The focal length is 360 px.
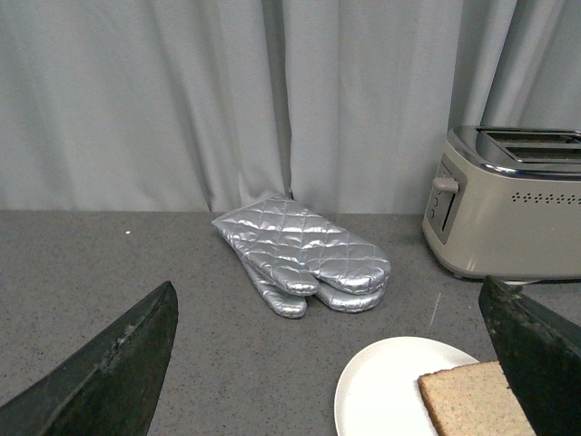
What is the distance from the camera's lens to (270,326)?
450 mm

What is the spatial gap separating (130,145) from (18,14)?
0.220 m

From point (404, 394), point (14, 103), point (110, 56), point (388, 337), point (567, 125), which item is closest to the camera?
point (404, 394)

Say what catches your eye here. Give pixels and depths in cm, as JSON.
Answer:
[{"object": "plate", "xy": [380, 390], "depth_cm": 37.7}]

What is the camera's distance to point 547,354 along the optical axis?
75 mm

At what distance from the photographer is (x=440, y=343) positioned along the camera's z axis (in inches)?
16.31

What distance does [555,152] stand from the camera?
0.492 meters

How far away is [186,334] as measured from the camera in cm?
43.5

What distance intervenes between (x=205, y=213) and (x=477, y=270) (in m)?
0.461

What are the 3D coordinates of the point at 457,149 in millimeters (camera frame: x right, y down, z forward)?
(226, -100, 487)

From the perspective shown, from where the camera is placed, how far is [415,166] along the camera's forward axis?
2.049 feet

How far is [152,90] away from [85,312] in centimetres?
33.5

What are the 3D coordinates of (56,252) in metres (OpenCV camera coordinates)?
(-0.366, 0.045, 0.564)

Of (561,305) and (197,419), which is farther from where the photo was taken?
(561,305)

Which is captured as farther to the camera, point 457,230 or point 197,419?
point 457,230

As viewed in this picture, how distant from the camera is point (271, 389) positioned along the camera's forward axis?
376 millimetres

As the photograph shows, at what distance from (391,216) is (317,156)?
193 mm

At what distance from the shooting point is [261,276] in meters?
0.501
